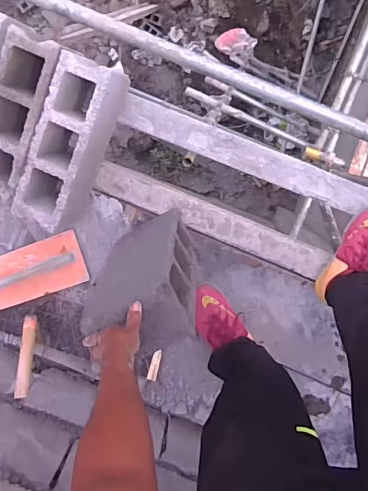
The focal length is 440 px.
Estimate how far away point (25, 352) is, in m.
1.17
